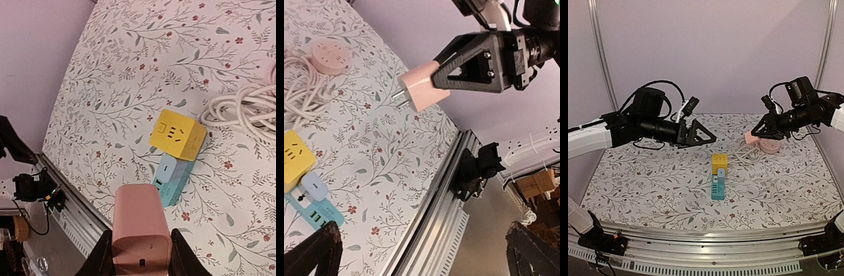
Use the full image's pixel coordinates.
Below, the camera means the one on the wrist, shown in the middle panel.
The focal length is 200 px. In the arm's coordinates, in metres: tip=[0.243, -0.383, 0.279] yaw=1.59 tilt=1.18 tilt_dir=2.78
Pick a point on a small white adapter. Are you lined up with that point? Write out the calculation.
Small white adapter: at (316, 187)
Where the gripper would land, going straight down: (311, 235)
Error right in the image ≈ -0.020 m (measured in the arm's xy plane; from this camera angle, the point appears right of the landing spot)
Error up in the image ≈ 0.067 m
Image right, in the arm's axes = (cos(yaw), sin(yaw)) = (cos(1.59), sin(1.59)) = (-0.019, 1.000)
Image up, in the arm's axes = (-sin(yaw), cos(yaw)) = (-1.000, -0.019)
Move = error right × image right + error up × image up = -0.020 × (-0.019, 1.000) + 0.067 × (-1.000, -0.019) = (-0.067, -0.021) m
New position = tip + move = (0.243, -0.383) + (-0.067, -0.021) = (0.176, -0.404) m
Length of the move = √((-0.067)² + (-0.021)²) = 0.070 m
Lined up (within 0.02 m)? 0.070 ≥ 0.02, so no
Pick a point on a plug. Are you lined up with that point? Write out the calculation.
Plug: at (420, 91)
Where the gripper would land, going straight down: (311, 235)
Error right in the image ≈ 0.016 m
Error up in the image ≈ 0.134 m
Image right, in the arm's axes = (cos(yaw), sin(yaw)) = (cos(1.59), sin(1.59)) = (-0.019, 1.000)
Image up, in the arm's axes = (-sin(yaw), cos(yaw)) = (-1.000, -0.019)
Move = error right × image right + error up × image up = 0.016 × (-0.019, 1.000) + 0.134 × (-1.000, -0.019) = (-0.134, 0.013) m
New position = tip + move = (0.243, -0.383) + (-0.134, 0.013) = (0.109, -0.370) m
Length of the move = √((-0.134)² + 0.013²) = 0.135 m
Lined up (within 0.02 m)? 0.135 ≥ 0.02, so no
